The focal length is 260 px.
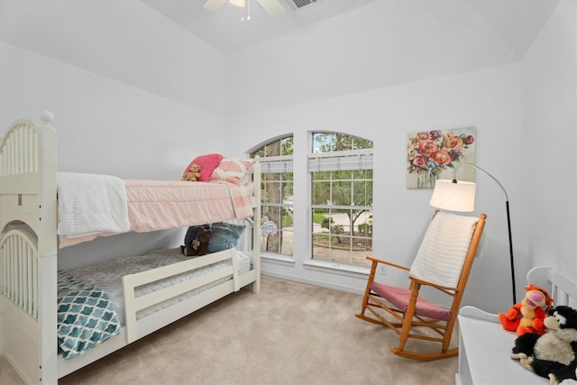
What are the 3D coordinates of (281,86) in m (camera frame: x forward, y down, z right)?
(3.27, -1.32, -0.08)

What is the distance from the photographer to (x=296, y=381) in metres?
1.64

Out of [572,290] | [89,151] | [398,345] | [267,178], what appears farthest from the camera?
[267,178]

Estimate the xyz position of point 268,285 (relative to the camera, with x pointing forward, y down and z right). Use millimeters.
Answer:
(3311, 1166, -255)

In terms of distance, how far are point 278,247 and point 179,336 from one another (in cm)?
192

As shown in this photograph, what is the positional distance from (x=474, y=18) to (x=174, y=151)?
10.8 ft

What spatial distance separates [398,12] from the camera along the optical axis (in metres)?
2.29

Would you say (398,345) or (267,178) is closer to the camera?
(398,345)

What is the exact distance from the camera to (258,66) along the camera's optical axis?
10.6 ft

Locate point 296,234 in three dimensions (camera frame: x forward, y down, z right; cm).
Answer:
(344, 55, 10)

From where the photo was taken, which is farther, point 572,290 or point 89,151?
point 89,151

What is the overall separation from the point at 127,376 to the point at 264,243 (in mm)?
2438

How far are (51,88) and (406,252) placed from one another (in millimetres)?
3654

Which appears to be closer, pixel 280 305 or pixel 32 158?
pixel 32 158

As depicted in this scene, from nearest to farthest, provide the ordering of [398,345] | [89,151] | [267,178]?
[398,345] → [89,151] → [267,178]

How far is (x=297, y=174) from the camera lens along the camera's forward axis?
3.43 m

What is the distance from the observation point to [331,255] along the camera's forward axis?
3.44 m

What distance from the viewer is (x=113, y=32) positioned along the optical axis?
2.37 metres

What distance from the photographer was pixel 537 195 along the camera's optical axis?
1.98 metres

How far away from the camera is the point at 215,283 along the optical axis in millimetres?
2555

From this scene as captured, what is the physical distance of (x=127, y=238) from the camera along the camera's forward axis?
2.85 metres

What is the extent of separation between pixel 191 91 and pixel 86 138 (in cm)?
133

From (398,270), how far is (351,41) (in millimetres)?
2419
